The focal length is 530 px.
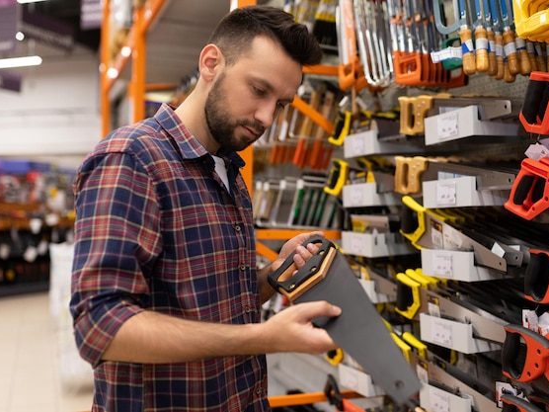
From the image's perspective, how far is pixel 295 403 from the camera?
2.78 metres

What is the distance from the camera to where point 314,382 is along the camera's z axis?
13.0 ft

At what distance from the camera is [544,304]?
69.0 inches

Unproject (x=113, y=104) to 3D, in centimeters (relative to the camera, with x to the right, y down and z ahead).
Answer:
(-447, -281, 1455)

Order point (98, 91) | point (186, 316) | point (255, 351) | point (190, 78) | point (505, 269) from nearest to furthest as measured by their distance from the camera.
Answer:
point (255, 351)
point (186, 316)
point (505, 269)
point (190, 78)
point (98, 91)

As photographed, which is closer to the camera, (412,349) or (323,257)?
(323,257)

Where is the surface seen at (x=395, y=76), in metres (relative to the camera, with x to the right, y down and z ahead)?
(0.52, -0.56, 2.28)

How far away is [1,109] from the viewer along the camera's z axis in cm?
1522

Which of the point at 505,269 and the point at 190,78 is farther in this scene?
the point at 190,78

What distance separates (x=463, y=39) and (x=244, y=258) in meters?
1.11

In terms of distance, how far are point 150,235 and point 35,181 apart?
28.9 feet

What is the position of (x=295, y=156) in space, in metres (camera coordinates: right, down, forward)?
(0.13, -0.30, 3.21)

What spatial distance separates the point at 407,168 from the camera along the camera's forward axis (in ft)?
7.43

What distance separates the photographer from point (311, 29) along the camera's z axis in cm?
302

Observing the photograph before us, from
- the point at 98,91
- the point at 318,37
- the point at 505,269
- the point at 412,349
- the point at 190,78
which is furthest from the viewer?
the point at 98,91

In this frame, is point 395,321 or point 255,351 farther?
point 395,321

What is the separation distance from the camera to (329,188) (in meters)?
2.79

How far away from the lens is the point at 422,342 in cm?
234

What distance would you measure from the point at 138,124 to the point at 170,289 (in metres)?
0.42

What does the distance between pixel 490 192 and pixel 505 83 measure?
0.86m

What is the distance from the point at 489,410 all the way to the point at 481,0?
1450mm

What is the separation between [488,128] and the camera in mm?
1862

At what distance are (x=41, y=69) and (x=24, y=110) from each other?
50.6 inches
